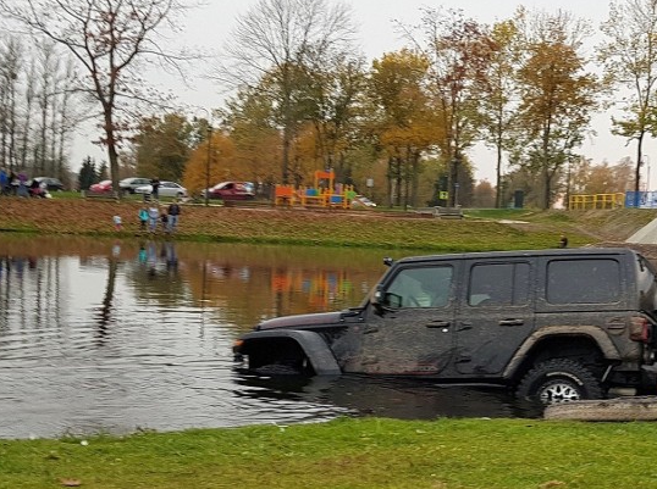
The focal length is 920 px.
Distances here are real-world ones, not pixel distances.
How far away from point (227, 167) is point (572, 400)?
70.9 meters

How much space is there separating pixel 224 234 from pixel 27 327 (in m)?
34.0

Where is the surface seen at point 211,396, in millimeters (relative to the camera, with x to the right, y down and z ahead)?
(-1405, 1840, 10928)

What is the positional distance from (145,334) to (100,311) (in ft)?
11.0

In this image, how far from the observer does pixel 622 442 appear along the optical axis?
7426 millimetres

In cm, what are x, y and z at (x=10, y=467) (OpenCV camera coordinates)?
(-226, 158, 635)

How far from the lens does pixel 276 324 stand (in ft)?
40.0

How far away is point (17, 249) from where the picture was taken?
36722 millimetres

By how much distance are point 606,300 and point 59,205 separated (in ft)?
146

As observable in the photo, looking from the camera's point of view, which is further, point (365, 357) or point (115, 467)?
point (365, 357)

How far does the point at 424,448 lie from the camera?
7.21 meters

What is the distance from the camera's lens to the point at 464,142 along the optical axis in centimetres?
6978

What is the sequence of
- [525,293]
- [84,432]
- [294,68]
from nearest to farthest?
[84,432] < [525,293] < [294,68]

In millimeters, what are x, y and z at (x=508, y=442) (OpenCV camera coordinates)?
(1458, 1604, 7432)

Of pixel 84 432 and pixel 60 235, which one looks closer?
pixel 84 432

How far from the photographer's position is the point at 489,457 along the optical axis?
6.78 m

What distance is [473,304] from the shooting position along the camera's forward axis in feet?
35.5

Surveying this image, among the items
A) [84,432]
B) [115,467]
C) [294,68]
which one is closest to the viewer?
[115,467]

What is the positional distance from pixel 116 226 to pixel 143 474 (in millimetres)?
44298

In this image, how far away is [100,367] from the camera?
12631 millimetres

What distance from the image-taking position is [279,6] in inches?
2720

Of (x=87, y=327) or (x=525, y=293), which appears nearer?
(x=525, y=293)

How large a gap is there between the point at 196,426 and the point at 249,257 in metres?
29.1
